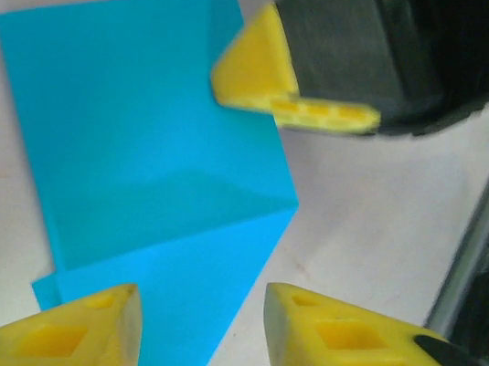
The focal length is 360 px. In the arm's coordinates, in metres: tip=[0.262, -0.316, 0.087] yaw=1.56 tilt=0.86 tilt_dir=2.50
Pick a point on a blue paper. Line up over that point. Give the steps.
Blue paper: at (164, 186)
Going straight down, the gripper lands at: (122, 283)
Error right in the picture ≈ 0.013 m
Error up in the picture ≈ 0.038 m
Picture right, in the arm's axes = (cos(yaw), sin(yaw)) = (cos(1.56), sin(1.56)) = (0.011, 1.000)
Picture up, in the arm's axes = (-sin(yaw), cos(yaw)) = (-1.000, 0.011)
Move = error right × picture right + error up × picture up = 0.013 × (0.011, 1.000) + 0.038 × (-1.000, 0.011) = (-0.038, 0.013) m
Target = tip + move = (0.262, -0.316) + (-0.038, 0.013) = (0.224, -0.303) m
Distance to move = √((-0.038)² + 0.013²) = 0.040 m
Lined up to begin with (within 0.02 m)? 0.040 ≥ 0.02, so no
